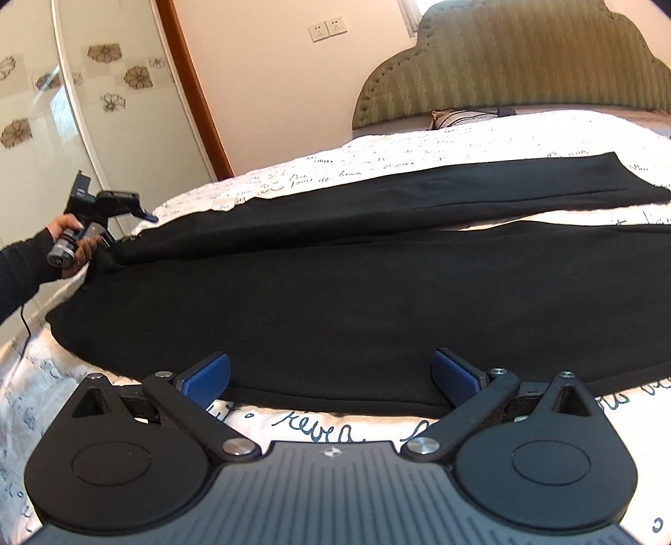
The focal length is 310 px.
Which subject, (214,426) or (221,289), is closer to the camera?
(214,426)

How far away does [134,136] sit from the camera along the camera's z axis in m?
1.055

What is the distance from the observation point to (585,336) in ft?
0.327

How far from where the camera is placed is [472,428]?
62 millimetres

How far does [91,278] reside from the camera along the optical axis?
395 millimetres

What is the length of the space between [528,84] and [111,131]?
1847 mm

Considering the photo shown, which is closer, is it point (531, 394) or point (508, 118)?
point (531, 394)

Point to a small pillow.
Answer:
[451,118]

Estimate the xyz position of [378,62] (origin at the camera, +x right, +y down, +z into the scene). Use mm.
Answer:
(207, -1028, 1188)

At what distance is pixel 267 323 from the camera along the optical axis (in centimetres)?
18.1

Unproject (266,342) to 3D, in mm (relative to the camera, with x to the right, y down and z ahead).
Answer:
(-37, 33, 167)

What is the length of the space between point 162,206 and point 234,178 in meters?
0.241

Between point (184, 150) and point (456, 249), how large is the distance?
161.0 cm

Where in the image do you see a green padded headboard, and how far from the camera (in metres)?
(503,63), 1.007 metres

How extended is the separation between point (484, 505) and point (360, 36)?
1619 mm

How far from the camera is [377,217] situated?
8.94 inches

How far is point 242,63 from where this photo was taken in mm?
1298

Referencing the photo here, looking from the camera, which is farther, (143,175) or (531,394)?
(143,175)

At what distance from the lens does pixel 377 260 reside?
0.196 m
